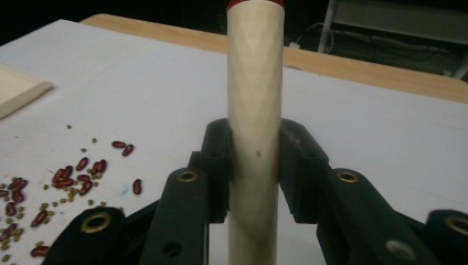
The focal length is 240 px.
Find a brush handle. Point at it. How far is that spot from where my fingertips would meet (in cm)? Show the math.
Where the fingertips would meet: pixel (252, 146), depth ≈ 11.2 cm
Brush handle: pixel (254, 110), depth ≈ 8.9 cm
Ahead = object depth − fingertip depth = 8.9 − 11.2 = -2.3 cm
Right of the fingertips ≈ -0.1 cm
Down from the fingertips ≈ -1.4 cm
Total distance = √(ahead² + right² + down²) = √((-2.3)² + (-0.1)² + (-1.4)²) = 2.7 cm
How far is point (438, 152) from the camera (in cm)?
25.0
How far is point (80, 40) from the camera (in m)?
0.477
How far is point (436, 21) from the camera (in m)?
1.254
